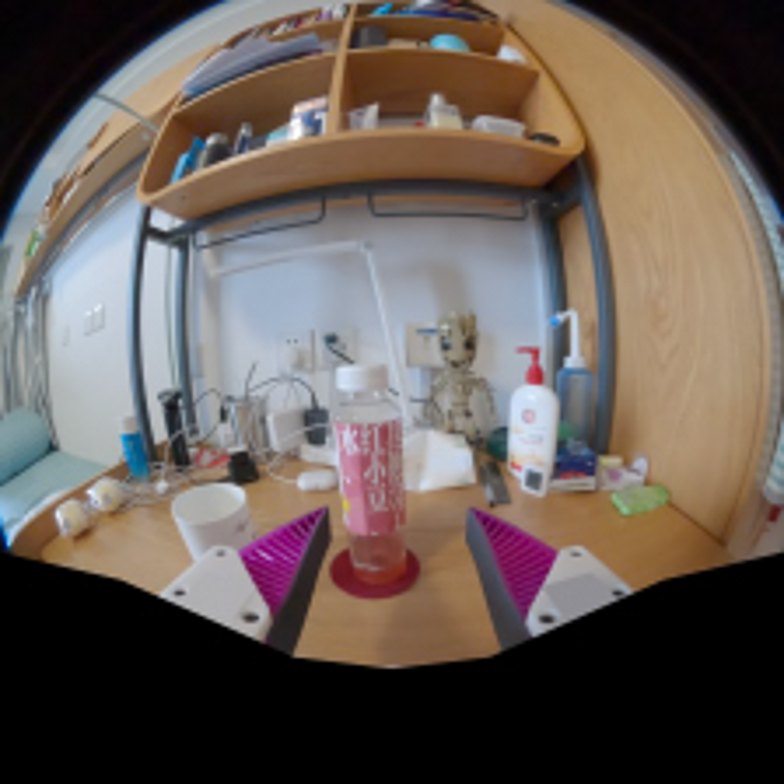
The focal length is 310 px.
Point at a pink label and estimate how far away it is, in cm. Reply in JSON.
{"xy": [369, 456], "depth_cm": 21.1}
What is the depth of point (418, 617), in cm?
19.6
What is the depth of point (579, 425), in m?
0.504
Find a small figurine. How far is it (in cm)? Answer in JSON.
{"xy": [460, 337], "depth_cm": 45.3}
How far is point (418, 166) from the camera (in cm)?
40.4
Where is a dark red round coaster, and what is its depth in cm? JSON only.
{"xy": [341, 568], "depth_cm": 26.1}
